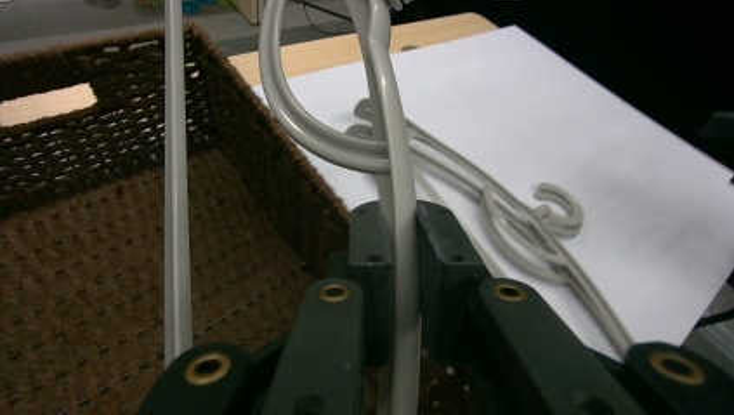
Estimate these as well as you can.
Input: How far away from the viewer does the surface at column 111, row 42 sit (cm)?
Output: 27.6
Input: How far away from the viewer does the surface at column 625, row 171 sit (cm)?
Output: 51.6
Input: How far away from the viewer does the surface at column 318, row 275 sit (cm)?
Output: 30.3
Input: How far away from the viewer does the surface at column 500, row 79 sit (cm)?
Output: 60.0
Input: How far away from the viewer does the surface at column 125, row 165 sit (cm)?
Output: 34.5
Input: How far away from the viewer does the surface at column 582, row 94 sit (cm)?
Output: 62.1
